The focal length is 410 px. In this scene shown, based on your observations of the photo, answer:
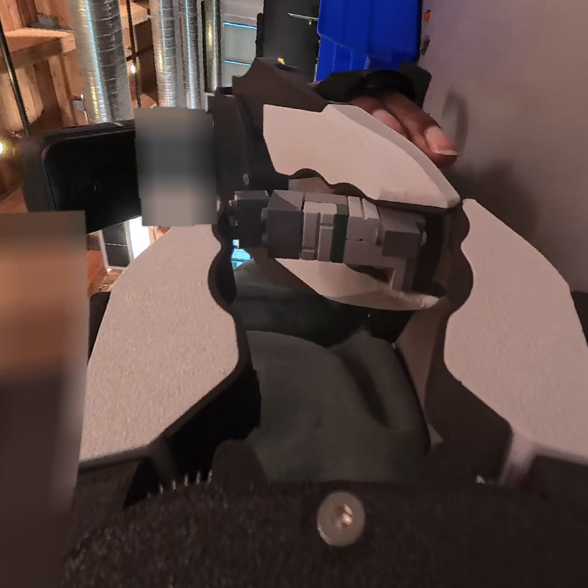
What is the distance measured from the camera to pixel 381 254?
0.12 meters

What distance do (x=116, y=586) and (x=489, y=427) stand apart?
0.172 ft

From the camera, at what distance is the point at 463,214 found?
0.11 meters

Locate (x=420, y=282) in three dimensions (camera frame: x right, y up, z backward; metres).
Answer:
(0.041, 0.004, -0.128)

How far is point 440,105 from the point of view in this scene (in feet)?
0.97

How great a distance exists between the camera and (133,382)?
0.252 feet

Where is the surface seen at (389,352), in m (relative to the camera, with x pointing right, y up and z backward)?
(0.084, -0.046, -0.353)

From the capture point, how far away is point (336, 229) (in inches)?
4.55

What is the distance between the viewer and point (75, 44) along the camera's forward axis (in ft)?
11.32

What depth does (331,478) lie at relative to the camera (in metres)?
0.28

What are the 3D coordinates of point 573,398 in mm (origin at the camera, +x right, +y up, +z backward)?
(46, -17, -66)

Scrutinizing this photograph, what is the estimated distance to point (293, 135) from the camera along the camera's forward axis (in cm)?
15.1

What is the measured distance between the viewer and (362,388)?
334mm
